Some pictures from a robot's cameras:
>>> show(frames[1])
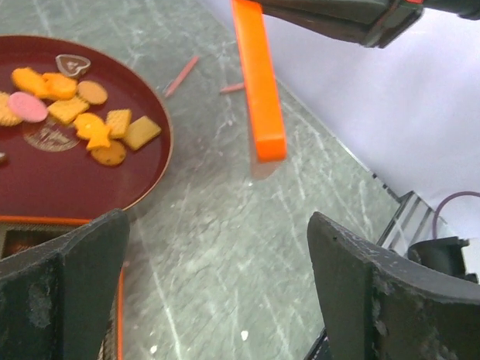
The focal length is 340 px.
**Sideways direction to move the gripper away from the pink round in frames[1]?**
right

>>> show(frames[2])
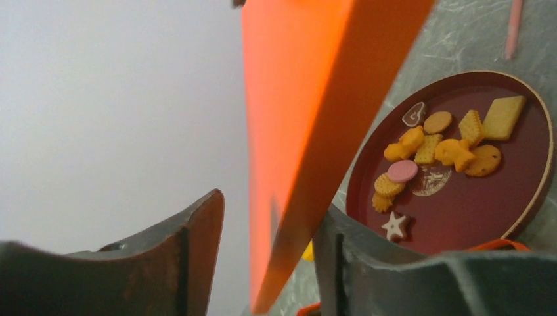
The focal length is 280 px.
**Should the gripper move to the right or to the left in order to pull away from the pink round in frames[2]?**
left

